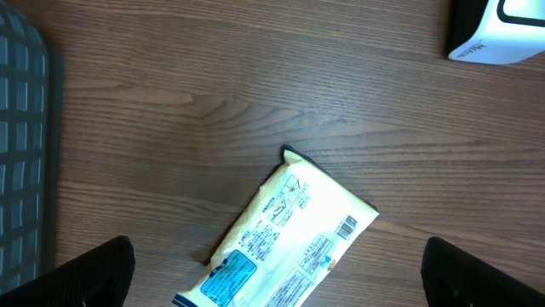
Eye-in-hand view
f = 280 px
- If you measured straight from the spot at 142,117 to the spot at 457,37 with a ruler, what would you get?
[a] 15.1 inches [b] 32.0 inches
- [a]
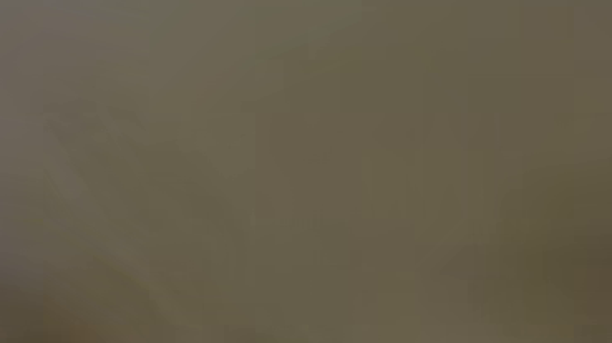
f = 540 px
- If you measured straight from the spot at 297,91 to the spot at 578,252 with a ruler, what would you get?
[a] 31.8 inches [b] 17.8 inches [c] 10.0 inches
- [c]
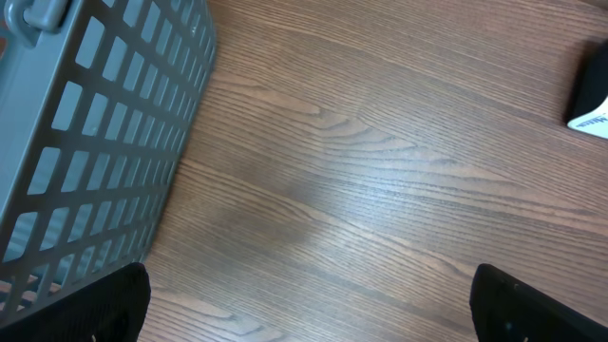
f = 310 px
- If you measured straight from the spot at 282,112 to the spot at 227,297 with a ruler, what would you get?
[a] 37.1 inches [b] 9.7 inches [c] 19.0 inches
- [b]
